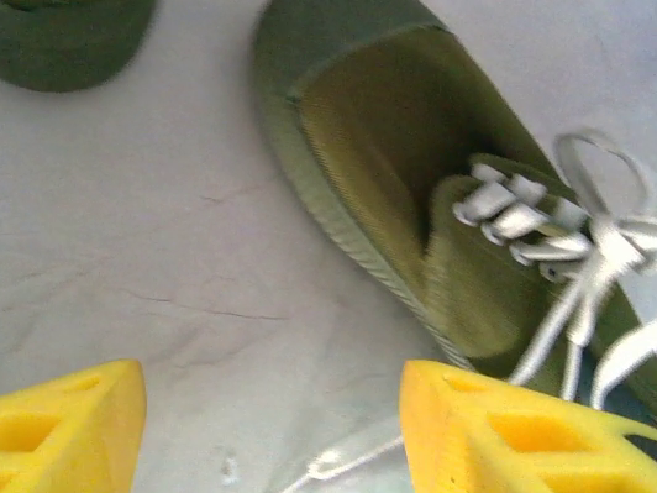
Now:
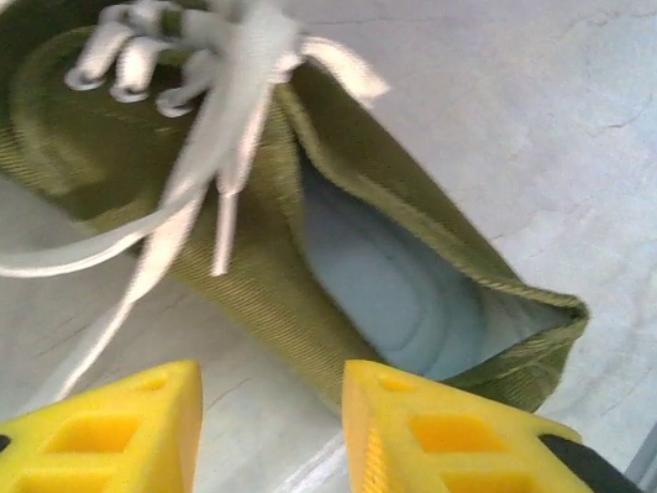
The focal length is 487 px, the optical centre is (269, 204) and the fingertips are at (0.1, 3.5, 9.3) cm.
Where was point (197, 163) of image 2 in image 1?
[564, 317]
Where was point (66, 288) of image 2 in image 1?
[351, 343]
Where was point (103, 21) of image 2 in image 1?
[489, 177]
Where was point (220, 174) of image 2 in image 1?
[570, 326]
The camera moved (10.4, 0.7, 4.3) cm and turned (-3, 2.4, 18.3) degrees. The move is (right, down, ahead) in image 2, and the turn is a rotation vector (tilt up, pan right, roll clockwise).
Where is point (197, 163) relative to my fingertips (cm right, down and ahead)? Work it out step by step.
Match in image 1: (564, 317)
Lens distortion: small
Without the rotation = (564, 317) rotated by (3, -2.4, -18.3) degrees = (551, 197)
Parallax in x = 551 - 197 = 354 px
Pixels from centre = 551 - 269 = 282 px
Depth = (focal length · move right - pixels from centre · move ahead) / parallax = (487 · 10.4 - 282 · 4.3) / 354 = (5064.8 - 1212.6) / 354 = 3852.2 / 354 = 10.9 cm
Right of the camera = (x - centre x) · depth / focal length = (197 - 269) · 10.9 / 487 = -1.6 cm
Down from the camera = (y - centre y) · depth / focal length = (163 - 204) · 10.9 / 487 = -0.9 cm
From the fingertips = (right, down, depth) - fingertips = (-1.6, -0.9, 10.9) - (0.1, 3.5, 9.3) = (-1.7, -4.4, 1.6) cm
Between the fingers? no
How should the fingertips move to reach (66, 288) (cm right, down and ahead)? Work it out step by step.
Match in image 1: (351, 343)
Lens distortion: small
Without the rotation = (351, 343) rotated by (3, -2.4, -18.3) degrees = (364, 287)
Parallax in x = 364 - 66 = 298 px
Pixels from centre = 364 - 269 = 95 px
Depth = (focal length · move right - pixels from centre · move ahead) / parallax = (487 · 10.4 - 95 · 4.3) / 298 = (5064.8 - 408.5) / 298 = 4656.3 / 298 = 15.6 cm
Right of the camera = (x - centre x) · depth / focal length = (66 - 269) · 15.6 / 487 = -6.5 cm
Down from the camera = (y - centre y) · depth / focal length = (288 - 204) · 15.6 / 487 = 2.7 cm
From the fingertips = (right, down, depth) - fingertips = (-6.5, 2.7, 15.6) - (0.1, 3.5, 9.3) = (-6.6, -0.8, 6.3) cm
Between the fingers? no
